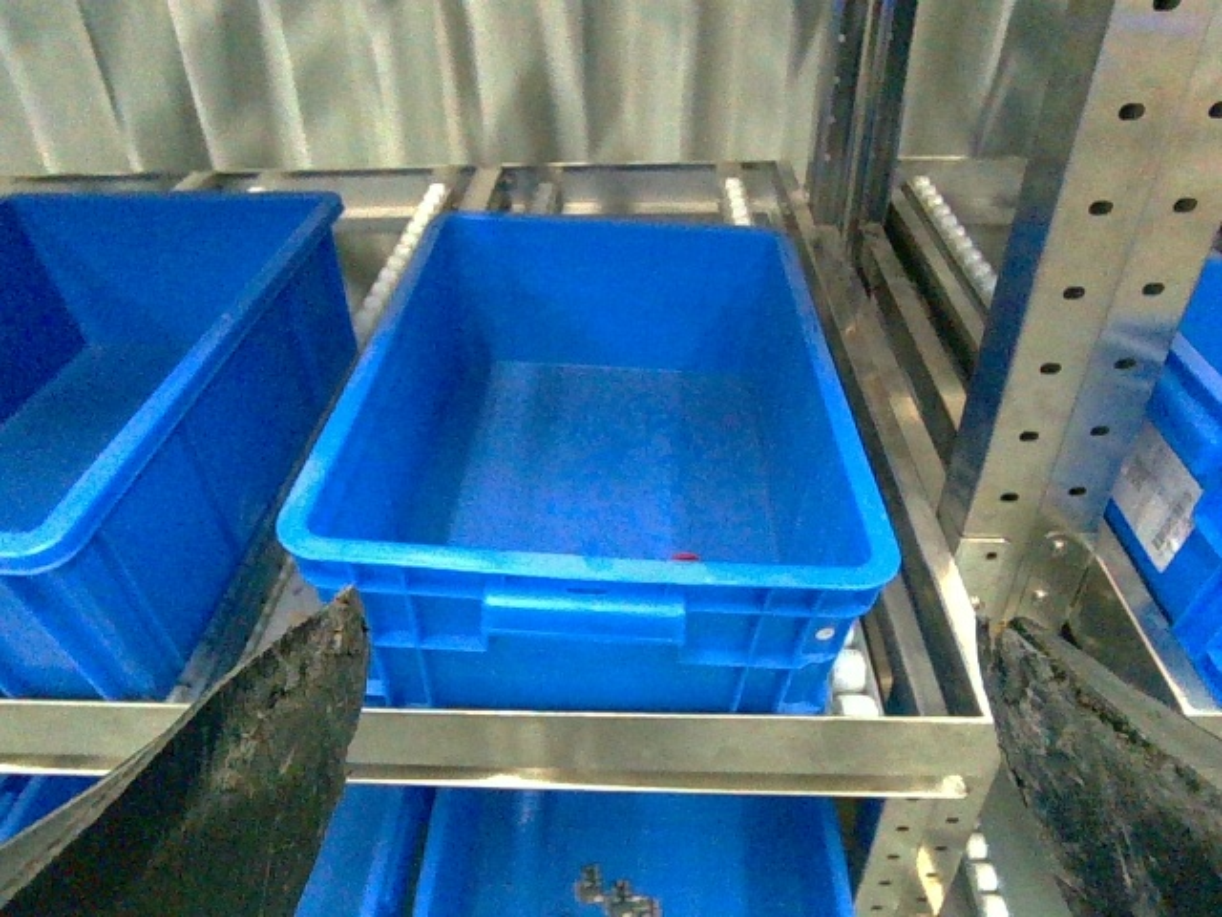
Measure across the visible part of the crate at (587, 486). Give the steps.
Real size ≈ 32.6 cm
Edge pixels: (309, 456), (869, 470)
Size in pixels = √((869 − 309)² + (470 − 456)²) = 560 px
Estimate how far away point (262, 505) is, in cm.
60.8
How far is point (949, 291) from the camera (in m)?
0.918
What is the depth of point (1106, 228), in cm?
41.6
